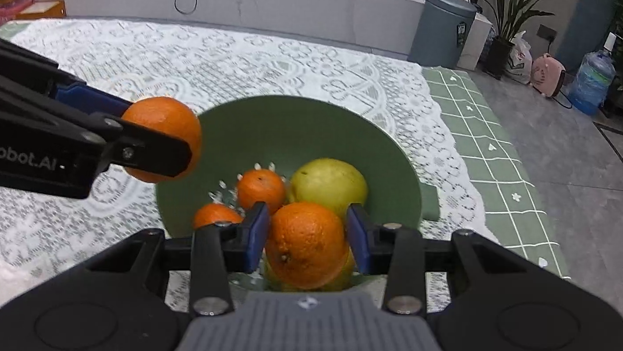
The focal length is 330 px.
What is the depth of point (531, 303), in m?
0.049
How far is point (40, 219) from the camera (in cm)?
23.4
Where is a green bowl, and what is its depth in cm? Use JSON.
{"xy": [287, 132], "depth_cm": 31.6}
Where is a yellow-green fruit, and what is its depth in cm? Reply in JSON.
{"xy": [332, 184], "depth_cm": 26.3}
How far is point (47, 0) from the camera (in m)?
1.479
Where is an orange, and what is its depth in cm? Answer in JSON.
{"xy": [167, 116], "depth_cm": 14.9}
